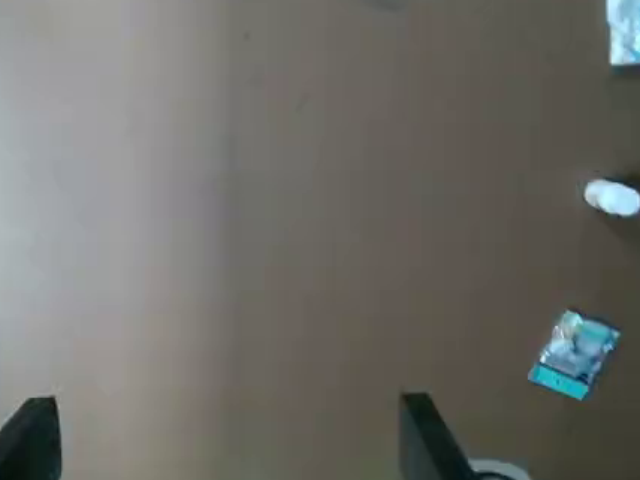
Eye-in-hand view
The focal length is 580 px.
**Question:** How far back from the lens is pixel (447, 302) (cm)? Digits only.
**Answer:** 72.3

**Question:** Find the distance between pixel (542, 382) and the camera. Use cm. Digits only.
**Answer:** 75.5

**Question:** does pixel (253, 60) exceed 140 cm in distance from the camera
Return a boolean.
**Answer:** false

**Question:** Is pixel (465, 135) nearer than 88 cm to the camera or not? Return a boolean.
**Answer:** true

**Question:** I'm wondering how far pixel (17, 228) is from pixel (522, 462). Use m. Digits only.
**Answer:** 0.697

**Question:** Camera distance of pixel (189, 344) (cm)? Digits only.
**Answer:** 71.7

